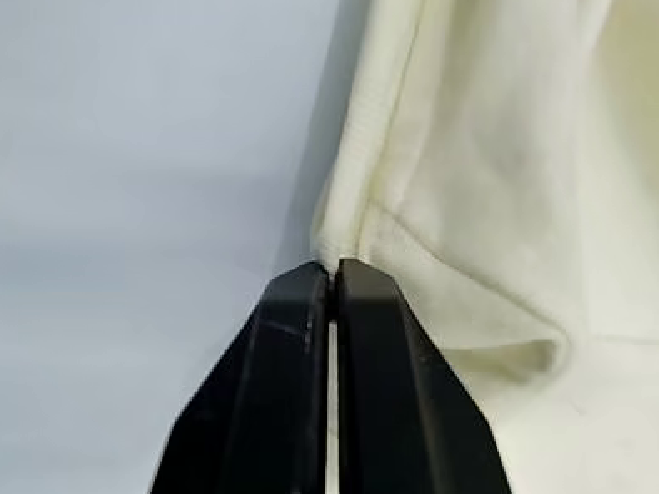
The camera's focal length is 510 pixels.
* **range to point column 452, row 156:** 9.9 cm
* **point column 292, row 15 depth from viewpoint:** 9.6 cm
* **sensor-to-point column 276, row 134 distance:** 9.8 cm
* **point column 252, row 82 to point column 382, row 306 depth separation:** 2.0 cm
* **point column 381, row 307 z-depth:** 7.6 cm
